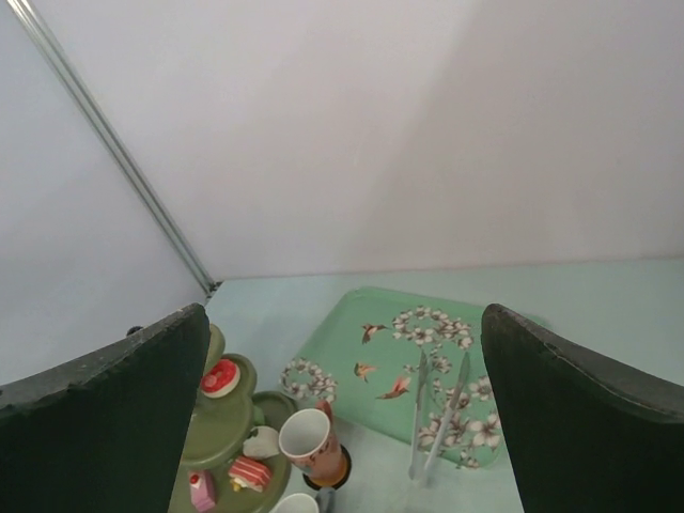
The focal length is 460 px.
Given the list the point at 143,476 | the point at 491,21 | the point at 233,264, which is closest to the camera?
the point at 143,476

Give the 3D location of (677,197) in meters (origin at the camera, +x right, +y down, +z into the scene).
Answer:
(0.568, -0.100, 0.768)

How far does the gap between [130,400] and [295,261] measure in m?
1.082

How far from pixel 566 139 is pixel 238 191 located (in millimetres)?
703

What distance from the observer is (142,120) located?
1.044m

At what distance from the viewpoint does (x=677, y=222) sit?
794mm

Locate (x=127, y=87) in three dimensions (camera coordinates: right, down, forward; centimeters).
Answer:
(-46.5, -36.7, 99.5)

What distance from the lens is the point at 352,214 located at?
3.343 feet

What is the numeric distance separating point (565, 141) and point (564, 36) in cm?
17.1

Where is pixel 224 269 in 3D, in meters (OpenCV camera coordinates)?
(-0.328, 0.038, 1.296)

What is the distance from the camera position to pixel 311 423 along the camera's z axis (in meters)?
0.709

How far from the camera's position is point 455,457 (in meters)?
0.680

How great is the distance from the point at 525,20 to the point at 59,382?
2.528 feet

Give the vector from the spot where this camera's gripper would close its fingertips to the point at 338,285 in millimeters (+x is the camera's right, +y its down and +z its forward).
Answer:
(-9, 53, 964)

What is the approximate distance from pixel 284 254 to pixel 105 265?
42.5 centimetres

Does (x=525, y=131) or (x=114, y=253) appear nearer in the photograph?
(x=525, y=131)

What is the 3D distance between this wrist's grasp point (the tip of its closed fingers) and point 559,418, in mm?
73

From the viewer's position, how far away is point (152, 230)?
1.208 meters

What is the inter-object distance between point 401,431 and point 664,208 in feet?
1.942

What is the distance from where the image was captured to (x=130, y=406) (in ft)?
0.321

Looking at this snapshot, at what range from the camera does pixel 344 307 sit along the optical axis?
3.405 feet

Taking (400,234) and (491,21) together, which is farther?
(400,234)

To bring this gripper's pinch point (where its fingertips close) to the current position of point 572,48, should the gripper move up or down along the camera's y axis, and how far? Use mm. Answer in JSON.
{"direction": "up", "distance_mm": 329}

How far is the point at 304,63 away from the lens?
83.2 centimetres

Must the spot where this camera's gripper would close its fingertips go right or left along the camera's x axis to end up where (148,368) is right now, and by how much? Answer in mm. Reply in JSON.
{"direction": "left", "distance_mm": 45}

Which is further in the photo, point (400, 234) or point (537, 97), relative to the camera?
point (400, 234)

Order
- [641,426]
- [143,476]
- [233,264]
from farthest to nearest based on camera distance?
1. [233,264]
2. [143,476]
3. [641,426]
